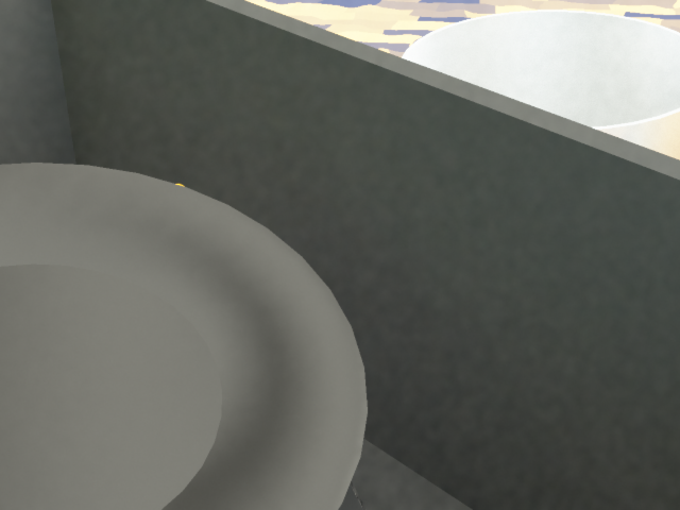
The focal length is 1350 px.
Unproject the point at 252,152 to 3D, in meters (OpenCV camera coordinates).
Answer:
(-0.045, -0.053, 0.695)

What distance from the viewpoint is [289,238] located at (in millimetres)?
698

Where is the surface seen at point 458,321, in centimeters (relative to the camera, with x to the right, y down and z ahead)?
(5.4, 3.0, 61.6)

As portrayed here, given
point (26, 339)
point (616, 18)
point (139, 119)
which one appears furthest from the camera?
point (616, 18)

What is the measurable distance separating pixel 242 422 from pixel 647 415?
0.558 feet

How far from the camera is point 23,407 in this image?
484mm

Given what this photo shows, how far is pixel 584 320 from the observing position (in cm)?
55.2

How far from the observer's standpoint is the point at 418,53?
2.959ft

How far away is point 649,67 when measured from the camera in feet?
3.035

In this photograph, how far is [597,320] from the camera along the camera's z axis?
54.6 cm

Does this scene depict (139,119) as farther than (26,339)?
Yes

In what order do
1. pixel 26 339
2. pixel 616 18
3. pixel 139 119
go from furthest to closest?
pixel 616 18 → pixel 139 119 → pixel 26 339

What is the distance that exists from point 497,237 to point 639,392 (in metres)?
0.088

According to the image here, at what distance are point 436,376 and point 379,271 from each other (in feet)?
0.187

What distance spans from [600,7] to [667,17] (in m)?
0.065

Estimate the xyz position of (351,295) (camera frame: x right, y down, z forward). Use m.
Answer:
(0.006, 0.020, 0.674)

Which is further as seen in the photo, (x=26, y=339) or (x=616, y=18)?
(x=616, y=18)

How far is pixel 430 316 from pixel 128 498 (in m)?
0.214

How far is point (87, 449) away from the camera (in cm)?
47.2

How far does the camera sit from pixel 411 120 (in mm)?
589

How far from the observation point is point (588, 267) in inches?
21.22

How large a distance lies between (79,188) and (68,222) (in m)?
0.019
